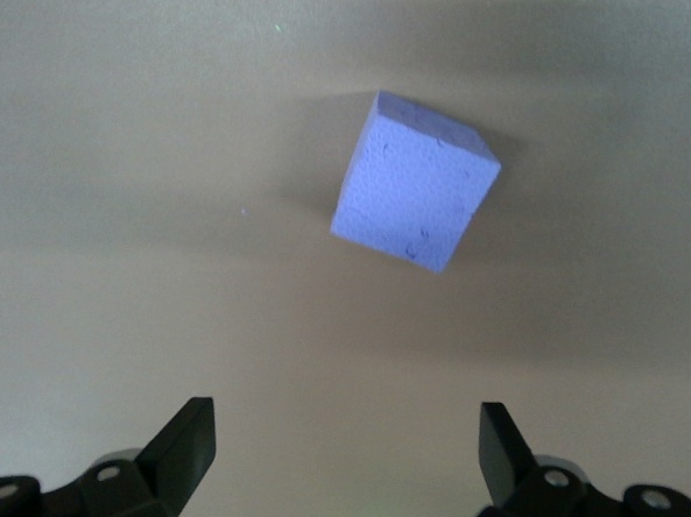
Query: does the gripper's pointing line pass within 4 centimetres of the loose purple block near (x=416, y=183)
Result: No.
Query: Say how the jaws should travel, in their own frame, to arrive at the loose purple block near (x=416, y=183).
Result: 2.8 centimetres to the right; 9.0 centimetres up; 4.7 centimetres forward.
